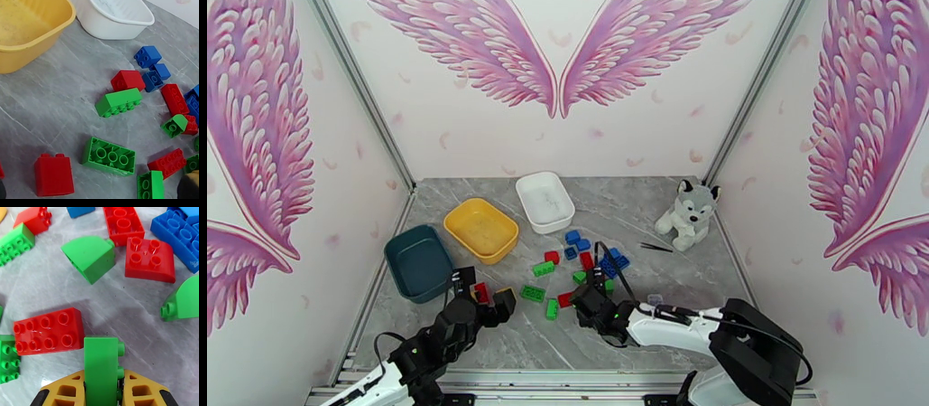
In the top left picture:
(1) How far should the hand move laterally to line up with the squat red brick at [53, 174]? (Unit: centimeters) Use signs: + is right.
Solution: -4.0
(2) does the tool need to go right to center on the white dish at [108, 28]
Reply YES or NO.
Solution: YES
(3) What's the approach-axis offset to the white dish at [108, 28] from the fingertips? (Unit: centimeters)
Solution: 29.9
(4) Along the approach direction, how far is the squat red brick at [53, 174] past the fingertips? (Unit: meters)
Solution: 0.066
